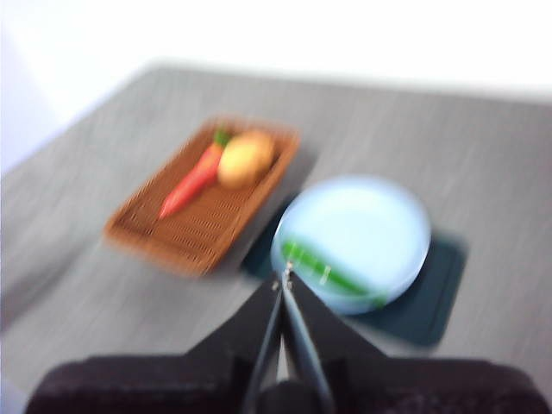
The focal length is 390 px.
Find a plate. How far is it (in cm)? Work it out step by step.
Position in the image: (362, 224)
Endpoints: (294, 199), (413, 280)
Size in pixels = √((413 − 294)² + (280 − 199)²) = 144 px
True size ≈ 19.8 cm
Depth = focal length × true size / size in pixels = 390 × 19.8 / 144 = 53.6 cm
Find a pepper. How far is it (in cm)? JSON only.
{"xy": [332, 272], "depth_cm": 49.3}
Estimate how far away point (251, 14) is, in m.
0.81
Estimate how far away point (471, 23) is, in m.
0.66
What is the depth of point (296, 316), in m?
0.10
